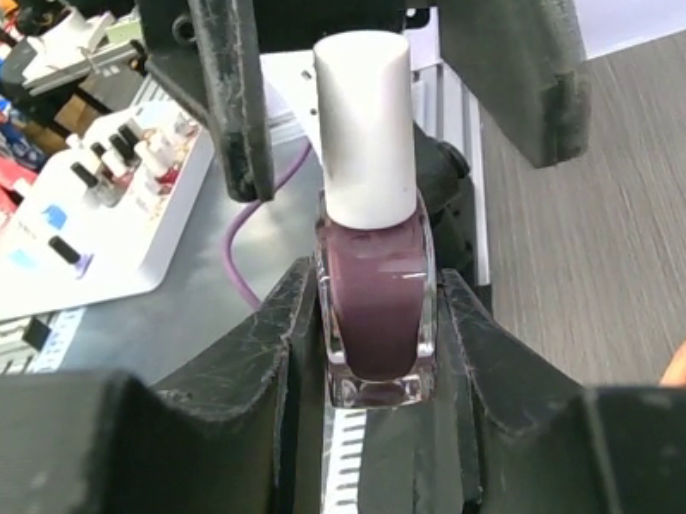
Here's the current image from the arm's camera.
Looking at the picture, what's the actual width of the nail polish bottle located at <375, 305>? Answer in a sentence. The estimated width of the nail polish bottle located at <375, 305> is 0.019 m.
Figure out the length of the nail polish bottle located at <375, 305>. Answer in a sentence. The true length of the nail polish bottle located at <375, 305>, not its pixel size, is 0.067 m.
